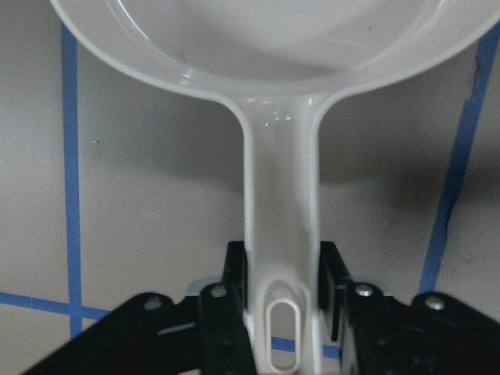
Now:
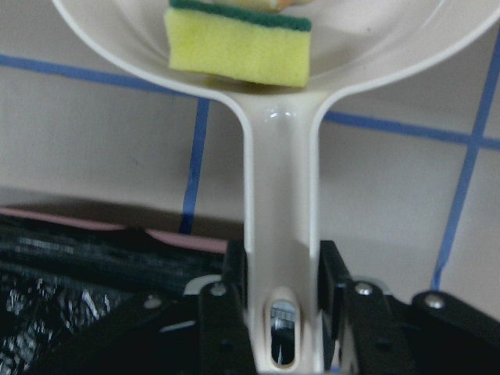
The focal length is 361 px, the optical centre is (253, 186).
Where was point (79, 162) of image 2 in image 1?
out of view
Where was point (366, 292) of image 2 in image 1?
on the gripper
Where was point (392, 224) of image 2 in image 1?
out of view
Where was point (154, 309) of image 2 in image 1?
on the gripper
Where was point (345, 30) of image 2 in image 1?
out of view
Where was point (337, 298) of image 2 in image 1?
on the gripper
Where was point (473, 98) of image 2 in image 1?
out of view
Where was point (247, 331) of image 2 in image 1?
on the gripper
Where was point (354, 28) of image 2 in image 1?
out of view
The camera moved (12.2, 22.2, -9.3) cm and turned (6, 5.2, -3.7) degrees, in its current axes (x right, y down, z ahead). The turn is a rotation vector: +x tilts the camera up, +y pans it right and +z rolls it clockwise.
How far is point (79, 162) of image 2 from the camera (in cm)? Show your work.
Same point in image 1: out of view, so can't triangulate
Estimated depth ≈ 32.3 cm
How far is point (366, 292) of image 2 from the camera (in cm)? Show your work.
Same point in image 1: it moves with the camera, so can't triangulate
Estimated depth ≈ 10.8 cm
